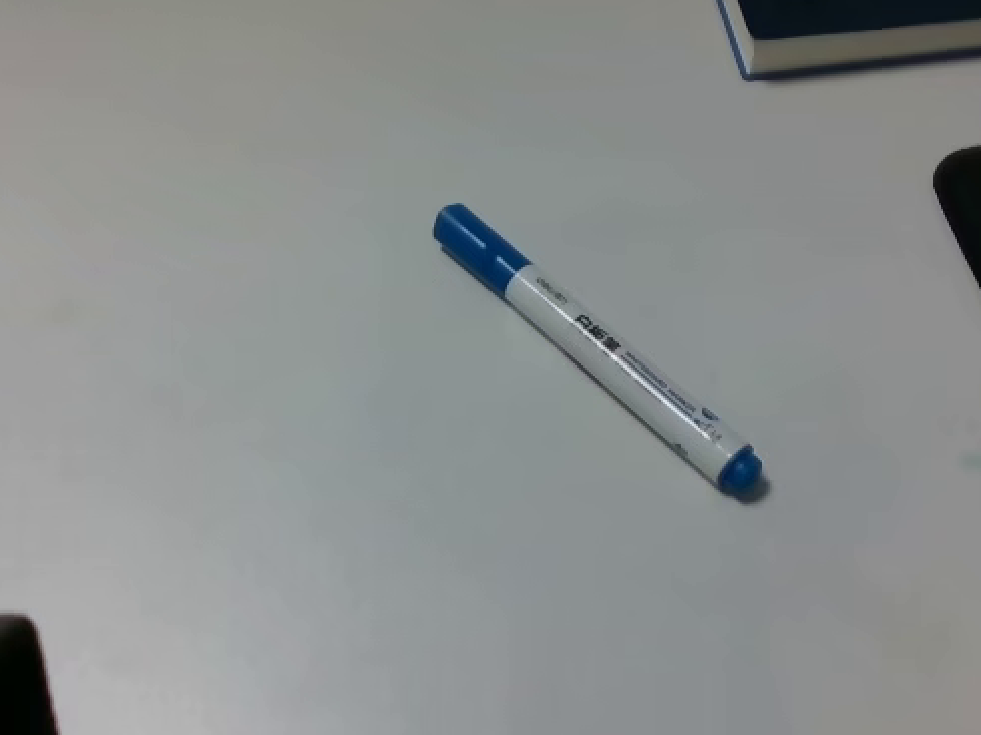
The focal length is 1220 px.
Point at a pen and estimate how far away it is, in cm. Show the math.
Pixel: (602, 354)
Edge pixels: (439, 211), (760, 491)
Span in the image = sqrt((760 - 439)^2 + (491 - 211)^2) = 426 px
Physical span ≈ 14.1 cm
Distance from the camera = focal length * physical span / span in the image = 1220 * 14.1 / 426 = 40.4 cm
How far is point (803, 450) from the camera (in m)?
0.382
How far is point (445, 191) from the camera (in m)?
0.434
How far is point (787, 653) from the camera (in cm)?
34.7
